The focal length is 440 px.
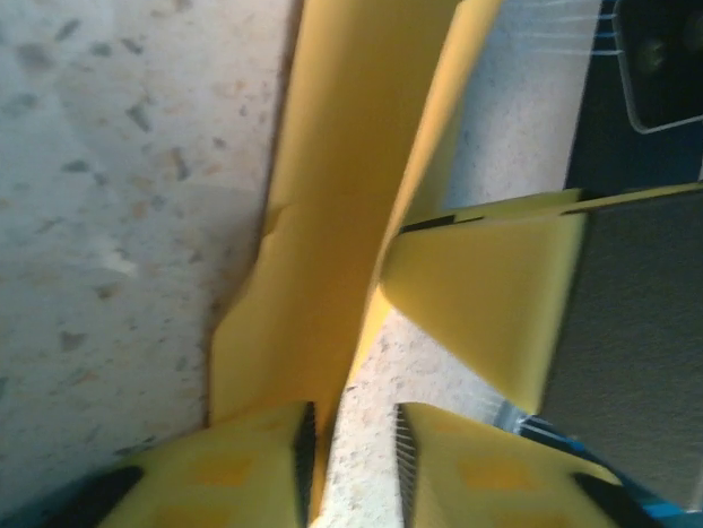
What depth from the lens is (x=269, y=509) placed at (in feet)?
0.21

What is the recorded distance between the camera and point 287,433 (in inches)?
2.99

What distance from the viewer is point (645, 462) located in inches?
2.99

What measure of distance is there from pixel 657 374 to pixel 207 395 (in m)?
0.08

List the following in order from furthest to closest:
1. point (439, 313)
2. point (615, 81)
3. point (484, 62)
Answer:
point (615, 81), point (484, 62), point (439, 313)

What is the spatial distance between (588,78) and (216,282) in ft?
1.78

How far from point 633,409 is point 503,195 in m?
0.19

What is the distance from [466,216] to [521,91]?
0.470 ft

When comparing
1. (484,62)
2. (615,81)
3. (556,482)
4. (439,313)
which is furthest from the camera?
(615,81)

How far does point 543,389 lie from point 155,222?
0.07 meters

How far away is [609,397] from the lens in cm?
7.5

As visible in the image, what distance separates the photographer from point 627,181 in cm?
51.1

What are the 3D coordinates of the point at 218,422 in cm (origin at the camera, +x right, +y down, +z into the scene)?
(-2.4, 2.8, 7.9)

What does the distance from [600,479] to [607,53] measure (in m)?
0.55

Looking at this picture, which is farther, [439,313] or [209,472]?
[439,313]

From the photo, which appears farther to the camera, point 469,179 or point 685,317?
point 469,179

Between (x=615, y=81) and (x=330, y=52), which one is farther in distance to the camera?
(x=615, y=81)

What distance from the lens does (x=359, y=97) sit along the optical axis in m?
0.08

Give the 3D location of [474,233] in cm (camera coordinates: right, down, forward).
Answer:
(2.3, -0.6, 8.2)

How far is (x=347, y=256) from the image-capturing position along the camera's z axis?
88 millimetres

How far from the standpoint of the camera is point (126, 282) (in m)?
0.06

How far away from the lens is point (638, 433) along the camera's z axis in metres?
0.07

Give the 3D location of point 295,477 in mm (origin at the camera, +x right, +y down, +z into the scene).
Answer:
(-10, 37, 76)
